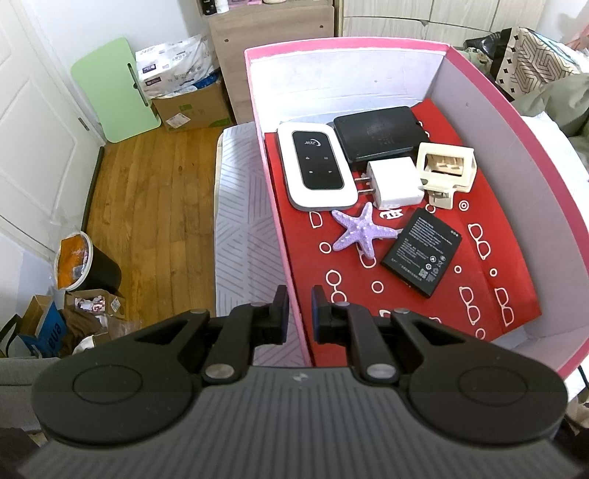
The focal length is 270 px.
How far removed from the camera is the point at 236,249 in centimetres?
20.9

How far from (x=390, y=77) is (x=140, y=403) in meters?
0.30

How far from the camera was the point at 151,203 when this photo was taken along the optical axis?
1.10 m

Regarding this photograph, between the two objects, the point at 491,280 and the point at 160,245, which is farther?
the point at 160,245

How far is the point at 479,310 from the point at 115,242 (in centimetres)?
128.6

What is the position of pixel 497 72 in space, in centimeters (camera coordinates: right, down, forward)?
(69.8, -54.4, 63.3)

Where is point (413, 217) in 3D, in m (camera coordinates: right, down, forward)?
(0.096, -0.010, 0.209)

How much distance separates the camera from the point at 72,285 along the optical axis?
27.46 inches

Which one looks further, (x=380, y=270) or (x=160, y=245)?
(x=160, y=245)

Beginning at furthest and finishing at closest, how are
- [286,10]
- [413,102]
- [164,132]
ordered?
[164,132]
[286,10]
[413,102]

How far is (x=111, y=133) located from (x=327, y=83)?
5.169 feet

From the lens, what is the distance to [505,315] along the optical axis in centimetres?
16.5

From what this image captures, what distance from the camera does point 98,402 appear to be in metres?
0.04

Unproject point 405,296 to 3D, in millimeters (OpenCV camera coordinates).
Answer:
(81, 50, 189)

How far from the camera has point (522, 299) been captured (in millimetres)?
163

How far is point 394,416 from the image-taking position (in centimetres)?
4.5

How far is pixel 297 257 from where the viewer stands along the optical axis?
20.5 centimetres

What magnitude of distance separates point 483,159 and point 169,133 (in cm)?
143.9

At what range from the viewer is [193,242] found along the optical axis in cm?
100.4

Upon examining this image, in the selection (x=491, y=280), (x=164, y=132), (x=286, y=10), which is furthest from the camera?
(x=164, y=132)

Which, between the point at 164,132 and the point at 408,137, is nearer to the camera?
the point at 408,137

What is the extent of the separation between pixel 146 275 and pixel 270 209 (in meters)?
0.95

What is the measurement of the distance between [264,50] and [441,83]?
18.7 cm
